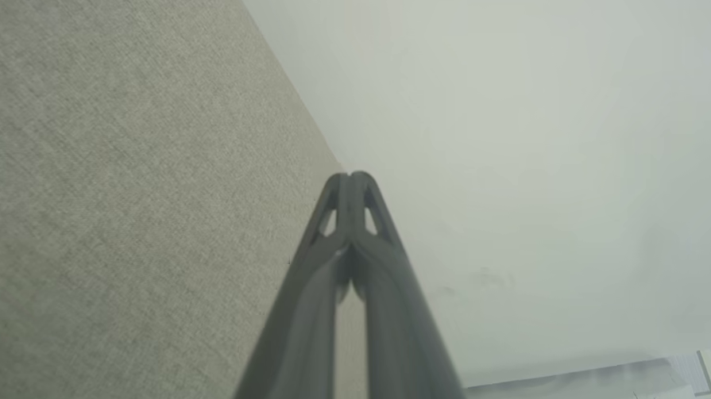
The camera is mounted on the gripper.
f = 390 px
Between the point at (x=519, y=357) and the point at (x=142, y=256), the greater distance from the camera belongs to the point at (x=519, y=357).
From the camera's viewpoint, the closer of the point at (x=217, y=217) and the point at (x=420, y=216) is the point at (x=217, y=217).
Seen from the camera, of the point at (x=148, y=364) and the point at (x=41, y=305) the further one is the point at (x=148, y=364).
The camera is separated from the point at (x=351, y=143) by 27.6 in.
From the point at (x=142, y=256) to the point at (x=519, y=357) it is 45.9 in.
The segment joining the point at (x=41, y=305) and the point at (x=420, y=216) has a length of 27.8 in.
